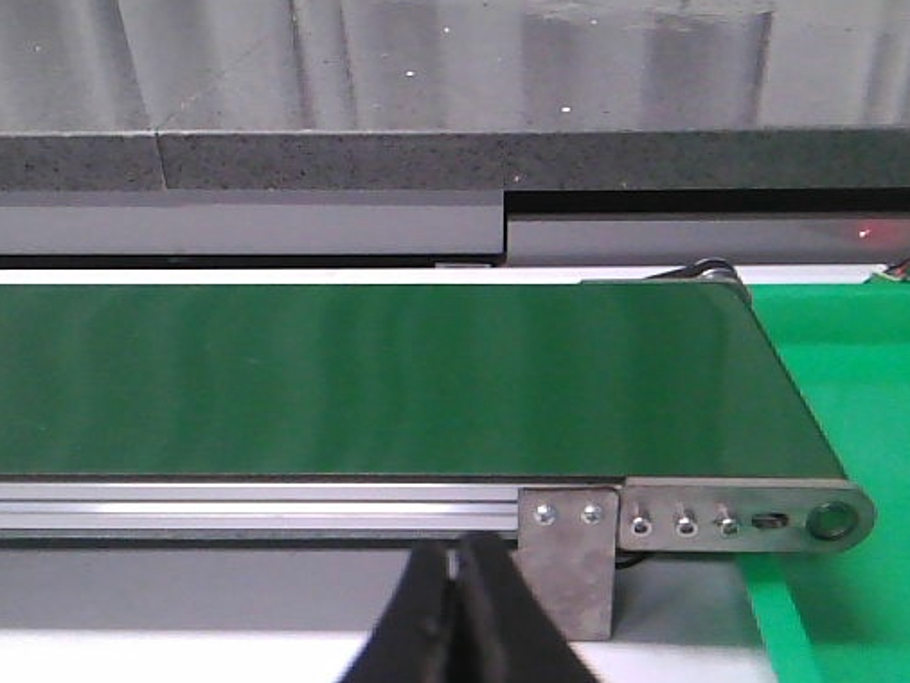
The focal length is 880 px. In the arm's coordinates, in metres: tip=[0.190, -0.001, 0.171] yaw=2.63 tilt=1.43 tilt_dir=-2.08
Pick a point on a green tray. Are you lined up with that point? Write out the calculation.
Green tray: at (896, 637)
Where the gripper would land if lowered vertically: below the picture
Error right in the picture ≈ 0.153 m
Error up in the picture ≈ 0.146 m
Picture right, in the arm's axes = (cos(yaw), sin(yaw)) = (cos(2.63), sin(2.63)) = (-0.872, 0.490)
Picture up, in the arm's axes = (-sin(yaw), cos(yaw)) = (-0.490, -0.872)
Move = error right × picture right + error up × picture up = 0.153 × (-0.872, 0.490) + 0.146 × (-0.490, -0.872) = (-0.205, -0.052) m
New position = tip + move = (0.190, -0.001) + (-0.205, -0.052) = (-0.015, -0.053) m
Length of the move = √((-0.205)² + (-0.052)²) = 0.211 m
Lined up (within 0.02 m)? 0.211 ≥ 0.02, so no
